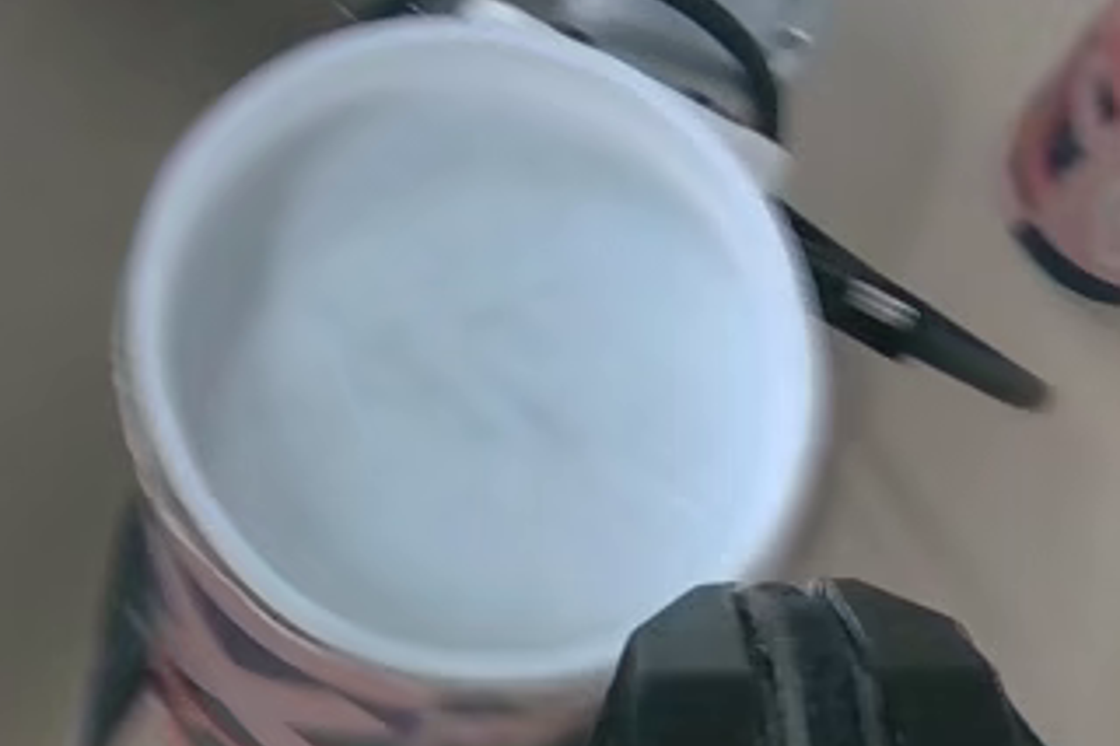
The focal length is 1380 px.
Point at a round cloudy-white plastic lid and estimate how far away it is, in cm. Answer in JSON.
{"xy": [474, 355], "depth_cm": 14.1}
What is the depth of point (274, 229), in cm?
13.5
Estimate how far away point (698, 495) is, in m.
0.140
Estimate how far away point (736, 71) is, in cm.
25.3
